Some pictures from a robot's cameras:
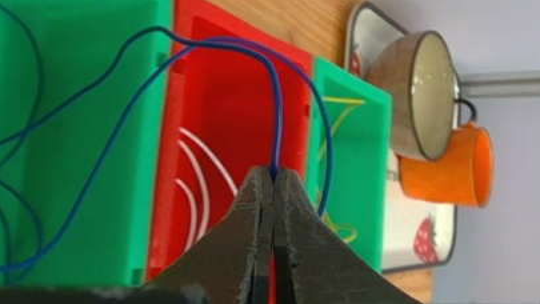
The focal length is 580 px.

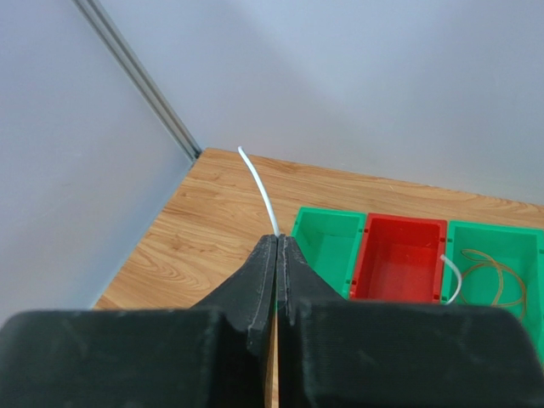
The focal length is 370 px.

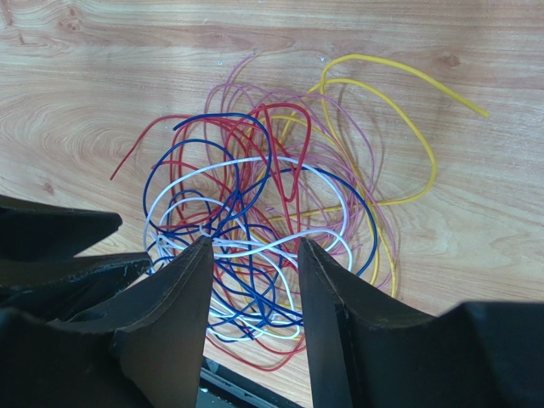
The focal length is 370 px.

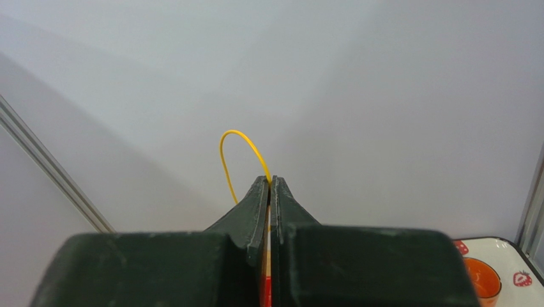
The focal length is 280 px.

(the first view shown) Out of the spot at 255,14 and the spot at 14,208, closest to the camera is the spot at 14,208.
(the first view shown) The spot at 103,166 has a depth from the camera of 9.6 in.
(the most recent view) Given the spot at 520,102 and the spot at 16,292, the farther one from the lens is the spot at 16,292.
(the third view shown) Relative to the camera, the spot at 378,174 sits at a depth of 8.2 in.
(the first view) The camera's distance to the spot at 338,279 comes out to 3.2 in.
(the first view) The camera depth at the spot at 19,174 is 10.7 in.
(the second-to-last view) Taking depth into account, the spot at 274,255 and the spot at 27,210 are 6.1 in apart.
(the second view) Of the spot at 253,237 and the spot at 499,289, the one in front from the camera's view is the spot at 499,289.
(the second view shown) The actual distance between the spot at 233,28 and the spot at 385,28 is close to 9.9 in.
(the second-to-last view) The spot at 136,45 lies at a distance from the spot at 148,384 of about 10.1 in.
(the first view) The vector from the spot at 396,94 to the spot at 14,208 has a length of 14.0 in.
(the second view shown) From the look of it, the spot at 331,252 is 26.2 in from the camera.
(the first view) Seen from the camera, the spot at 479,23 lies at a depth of 24.9 in.
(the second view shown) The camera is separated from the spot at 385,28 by 18.4 in.
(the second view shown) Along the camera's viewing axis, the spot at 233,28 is 23.3 in out.
